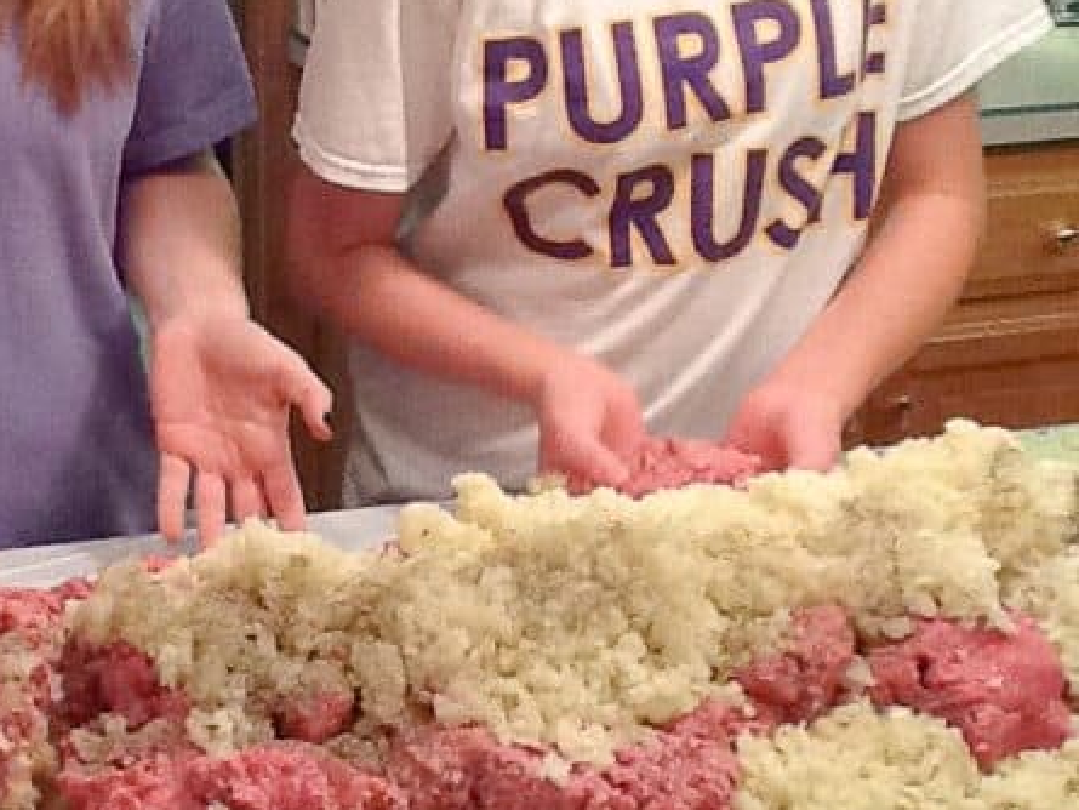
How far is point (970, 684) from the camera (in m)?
0.808
